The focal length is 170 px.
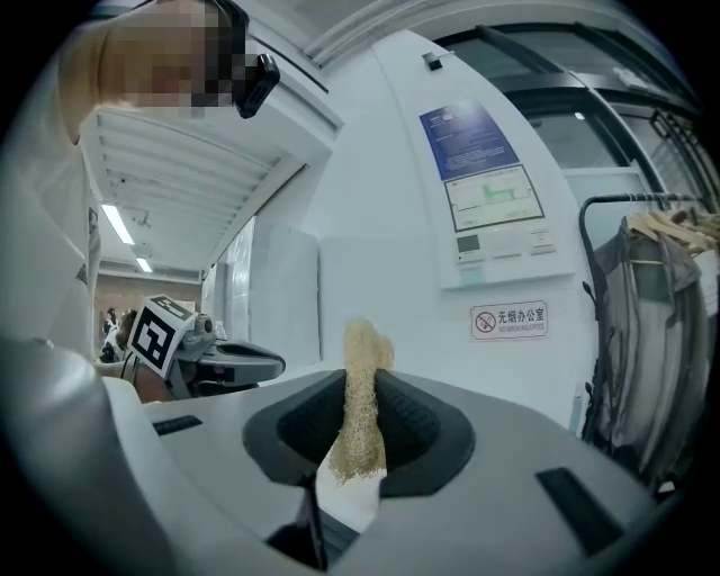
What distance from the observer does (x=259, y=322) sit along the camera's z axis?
593mm

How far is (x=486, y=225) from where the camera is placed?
1.458 ft

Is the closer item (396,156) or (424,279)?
(424,279)

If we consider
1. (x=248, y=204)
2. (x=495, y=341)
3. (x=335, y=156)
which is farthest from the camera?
(x=248, y=204)

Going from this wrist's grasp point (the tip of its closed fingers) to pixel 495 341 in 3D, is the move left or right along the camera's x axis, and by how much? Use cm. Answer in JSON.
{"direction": "right", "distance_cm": 41.8}

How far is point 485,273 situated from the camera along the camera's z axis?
44.1 centimetres

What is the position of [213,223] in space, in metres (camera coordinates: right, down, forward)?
(-2.115, -0.921, 1.873)

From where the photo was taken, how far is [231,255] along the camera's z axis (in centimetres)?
77.8

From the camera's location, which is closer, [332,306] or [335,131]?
[332,306]

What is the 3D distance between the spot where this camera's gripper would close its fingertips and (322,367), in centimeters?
80.9

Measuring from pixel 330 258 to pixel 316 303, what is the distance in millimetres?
241

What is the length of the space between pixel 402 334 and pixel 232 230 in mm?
2587

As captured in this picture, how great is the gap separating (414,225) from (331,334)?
61.2 cm

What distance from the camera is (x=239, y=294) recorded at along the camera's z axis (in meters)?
0.635

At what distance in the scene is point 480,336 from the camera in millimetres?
465

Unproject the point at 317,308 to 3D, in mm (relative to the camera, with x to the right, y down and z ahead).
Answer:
(-226, 105, 846)

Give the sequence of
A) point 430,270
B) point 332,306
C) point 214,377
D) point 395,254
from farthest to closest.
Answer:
point 332,306, point 395,254, point 430,270, point 214,377

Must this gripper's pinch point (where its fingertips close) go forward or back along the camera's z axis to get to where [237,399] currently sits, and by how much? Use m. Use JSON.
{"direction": "back", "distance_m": 0.049}

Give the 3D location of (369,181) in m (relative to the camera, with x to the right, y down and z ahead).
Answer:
(0.036, -0.535, 0.773)

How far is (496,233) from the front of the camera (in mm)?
425

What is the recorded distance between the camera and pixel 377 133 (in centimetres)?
77.6

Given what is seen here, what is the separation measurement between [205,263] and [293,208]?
373.9 cm

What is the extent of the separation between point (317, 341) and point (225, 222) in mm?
2363

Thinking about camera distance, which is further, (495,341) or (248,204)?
(248,204)

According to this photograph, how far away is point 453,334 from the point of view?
517 mm

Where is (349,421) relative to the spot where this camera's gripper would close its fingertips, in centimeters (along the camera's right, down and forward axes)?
(-0.1, 3.0, -1.7)

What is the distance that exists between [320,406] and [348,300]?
69.8 cm
